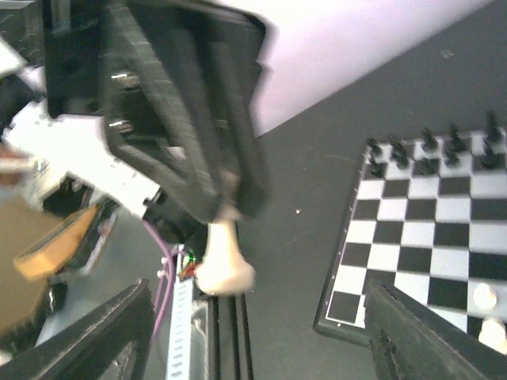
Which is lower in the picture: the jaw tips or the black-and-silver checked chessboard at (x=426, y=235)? the jaw tips
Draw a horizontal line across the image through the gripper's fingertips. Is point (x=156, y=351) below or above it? below
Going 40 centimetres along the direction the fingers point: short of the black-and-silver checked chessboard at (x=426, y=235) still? no
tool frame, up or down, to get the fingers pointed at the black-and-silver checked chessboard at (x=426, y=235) down
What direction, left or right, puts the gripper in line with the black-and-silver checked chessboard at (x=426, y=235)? right
